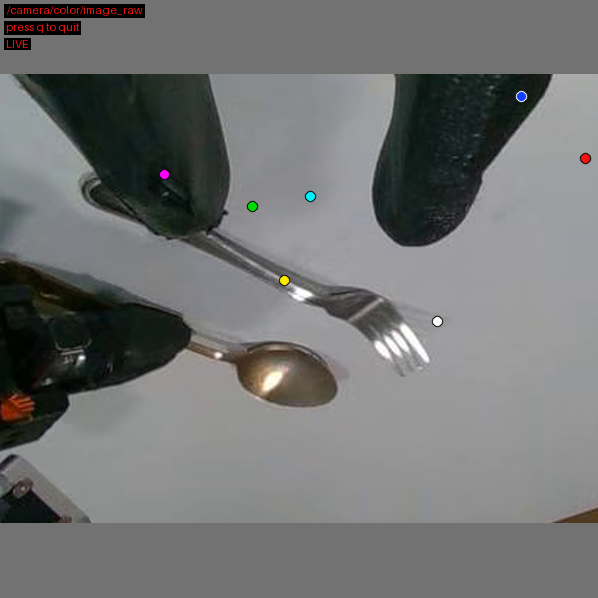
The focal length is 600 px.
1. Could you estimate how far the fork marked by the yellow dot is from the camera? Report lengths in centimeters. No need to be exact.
28
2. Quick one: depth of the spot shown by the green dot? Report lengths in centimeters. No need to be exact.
25
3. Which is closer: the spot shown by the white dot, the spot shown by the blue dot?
spot shown by the blue dot
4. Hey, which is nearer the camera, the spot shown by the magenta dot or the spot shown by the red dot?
spot shown by the magenta dot
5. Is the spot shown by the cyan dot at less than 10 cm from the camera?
No.
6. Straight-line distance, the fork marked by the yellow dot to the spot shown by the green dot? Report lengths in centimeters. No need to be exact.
5
